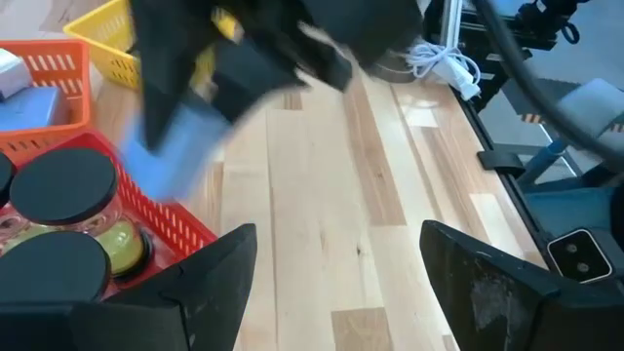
<question>After going 10 centimetres forward, am I still short of the light blue plug block at [166, 170]? (Y/N)</question>
<answer>N</answer>
<question>Say whether the light blue plug block at [166, 170] is left of the gripper. (Y/N)</question>
<answer>Y</answer>
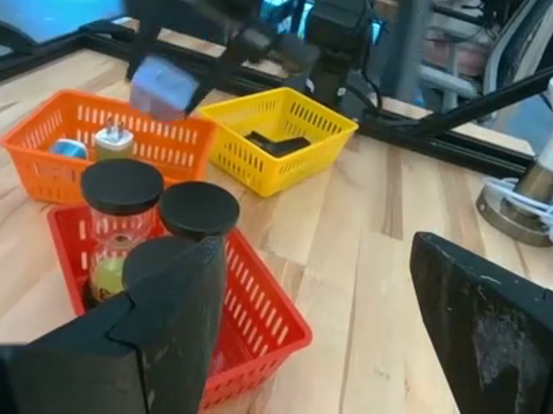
<question>After going 30 centimetres forward, am I still short of the black lid at [122, 182]? (Y/N)</question>
<answer>N</answer>
<question>Say whether the black lid at [122, 182] is left of the gripper. (Y/N)</question>
<answer>Y</answer>
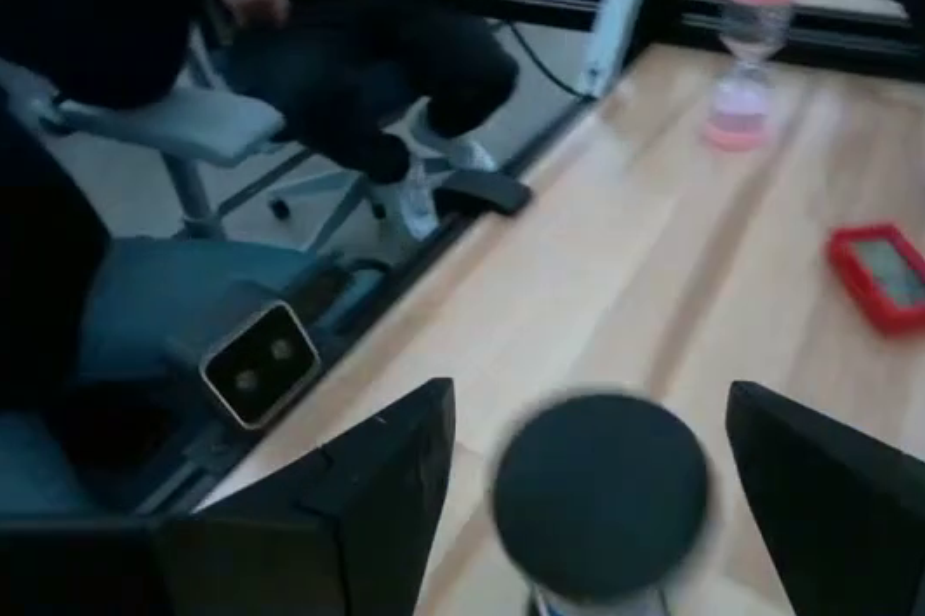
<question>After going 40 centimetres forward, am I still short of the pink hourglass? (Y/N)</question>
<answer>N</answer>
<question>Say whether the pink hourglass is left of the gripper. (Y/N)</question>
<answer>N</answer>
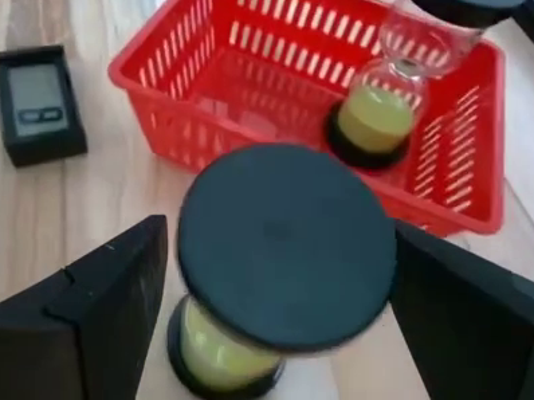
<question>After going 16 centimetres forward, am I still short of the small black rectangle at [39, 113]? (Y/N)</question>
<answer>N</answer>
<question>Say whether the small black rectangle at [39, 113] is left of the gripper. (Y/N)</question>
<answer>Y</answer>
